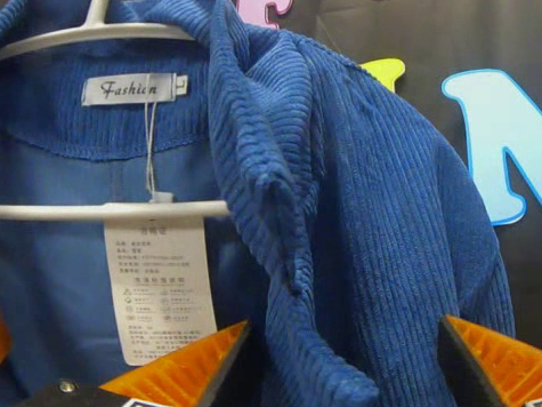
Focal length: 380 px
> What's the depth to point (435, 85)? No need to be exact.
Close to 60 centimetres.
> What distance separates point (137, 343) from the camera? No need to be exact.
It's about 16 centimetres away.
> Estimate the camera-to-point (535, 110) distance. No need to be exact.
It's 48 centimetres away.
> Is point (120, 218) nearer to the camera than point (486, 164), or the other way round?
Looks like point (120, 218).
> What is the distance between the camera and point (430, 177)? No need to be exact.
Approximately 15 centimetres.
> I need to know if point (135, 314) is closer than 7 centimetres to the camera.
No
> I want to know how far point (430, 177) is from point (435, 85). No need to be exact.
Somewhere around 56 centimetres.
